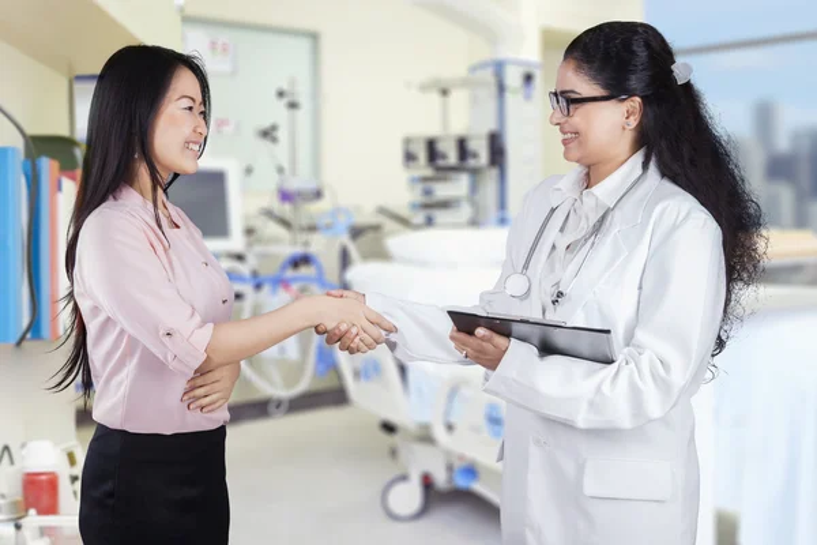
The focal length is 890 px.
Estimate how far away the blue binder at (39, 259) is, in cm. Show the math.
Endpoints: (45, 157), (40, 338)
Physical span ≈ 33.7 cm
Span in pixels = sqrt((45 - 40)^2 + (338 - 157)^2) = 181 px
Depth = focal length * physical span / span in pixels = 890 * 33.7 / 181 = 165.7 cm
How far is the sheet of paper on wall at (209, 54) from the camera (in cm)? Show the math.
Endpoints: (184, 49), (234, 49)
Physical span ≈ 28.4 cm
Span in pixels = 234 - 184 = 50 px
Depth = focal length * physical span / span in pixels = 890 * 28.4 / 50 = 505.5 cm
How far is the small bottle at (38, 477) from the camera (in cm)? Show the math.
Endpoints: (41, 440), (41, 515)
Physical span ≈ 13.9 cm
Span in pixels = 515 - 440 = 75 px
Depth = focal length * physical span / span in pixels = 890 * 13.9 / 75 = 164.9 cm
